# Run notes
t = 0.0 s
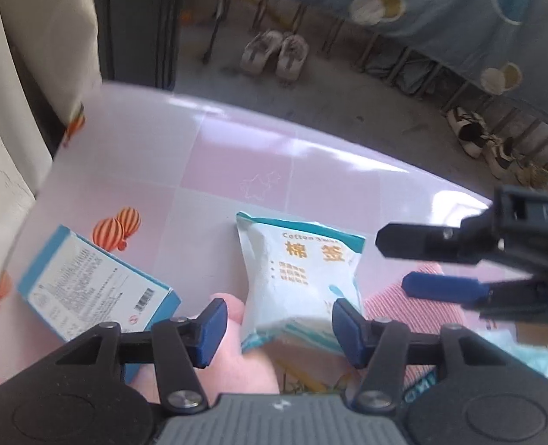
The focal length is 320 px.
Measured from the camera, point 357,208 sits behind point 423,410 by 8.4 in.
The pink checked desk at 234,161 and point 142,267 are 4.4 in apart.
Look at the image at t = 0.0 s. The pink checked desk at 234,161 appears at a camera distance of 10.2 in.
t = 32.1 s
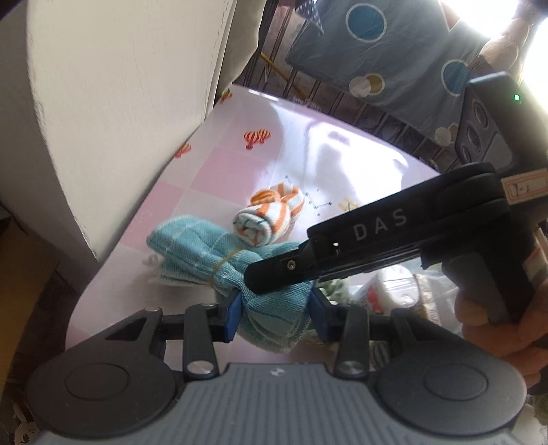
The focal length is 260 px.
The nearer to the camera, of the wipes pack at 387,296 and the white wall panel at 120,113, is the white wall panel.
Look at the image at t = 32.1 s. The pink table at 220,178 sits 12.9 in from the camera.
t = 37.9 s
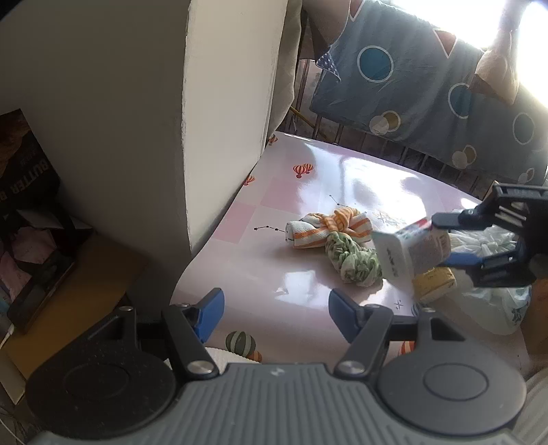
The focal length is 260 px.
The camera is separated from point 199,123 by 9.4 in.
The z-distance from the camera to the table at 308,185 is 19.0 in.
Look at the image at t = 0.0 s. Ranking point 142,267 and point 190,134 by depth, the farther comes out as point 190,134.
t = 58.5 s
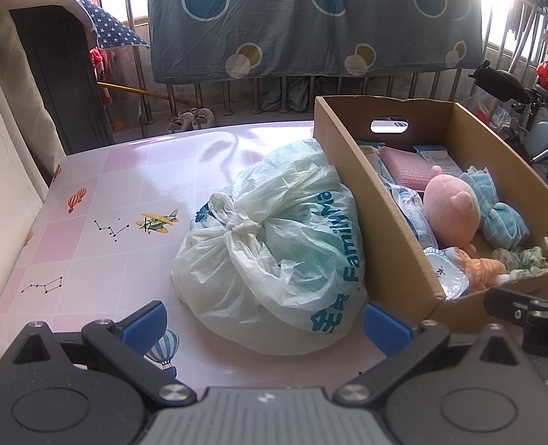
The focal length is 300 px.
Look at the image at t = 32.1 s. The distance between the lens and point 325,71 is 47.0 in.
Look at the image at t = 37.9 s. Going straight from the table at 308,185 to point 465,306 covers 13.8 in.
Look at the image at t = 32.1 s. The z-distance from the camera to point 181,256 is 7.1 in.
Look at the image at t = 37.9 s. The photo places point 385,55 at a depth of 43.2 in.
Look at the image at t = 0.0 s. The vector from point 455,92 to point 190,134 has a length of 53.1 in.
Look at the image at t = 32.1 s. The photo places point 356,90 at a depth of 48.8 in.
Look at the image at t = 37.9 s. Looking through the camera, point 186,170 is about 9.8 in away.
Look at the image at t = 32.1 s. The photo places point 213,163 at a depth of 13.4 in.
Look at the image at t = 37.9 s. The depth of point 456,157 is 51.6 in.
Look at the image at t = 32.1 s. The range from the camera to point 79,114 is 4.8 in.
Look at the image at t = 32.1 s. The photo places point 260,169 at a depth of 14.2 in.
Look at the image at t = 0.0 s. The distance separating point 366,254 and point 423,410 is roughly 7.9 in.
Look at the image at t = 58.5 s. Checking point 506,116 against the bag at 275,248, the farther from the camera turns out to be point 506,116.
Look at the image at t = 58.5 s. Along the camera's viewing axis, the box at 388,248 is 10.6 in out.
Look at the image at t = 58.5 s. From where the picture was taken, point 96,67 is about 48.2 in away.
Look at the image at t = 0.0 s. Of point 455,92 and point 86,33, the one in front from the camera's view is point 86,33.
